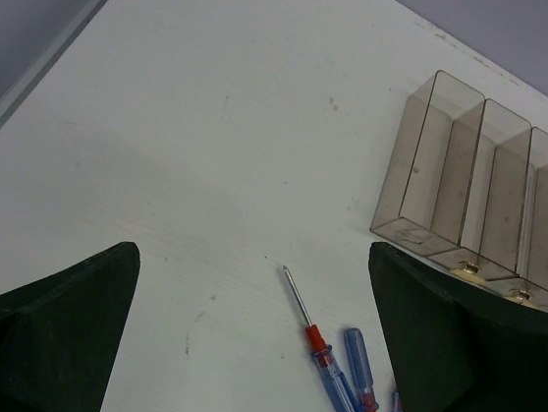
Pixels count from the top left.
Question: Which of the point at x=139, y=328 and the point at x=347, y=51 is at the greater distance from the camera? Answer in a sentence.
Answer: The point at x=347, y=51 is the farther one.

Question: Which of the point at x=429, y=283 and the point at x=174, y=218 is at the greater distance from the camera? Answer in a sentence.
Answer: The point at x=174, y=218 is the farther one.

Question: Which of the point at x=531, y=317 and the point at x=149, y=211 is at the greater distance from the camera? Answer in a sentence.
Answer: The point at x=149, y=211 is the farther one.

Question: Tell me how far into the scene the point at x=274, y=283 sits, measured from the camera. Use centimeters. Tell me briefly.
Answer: Around 40.2cm.

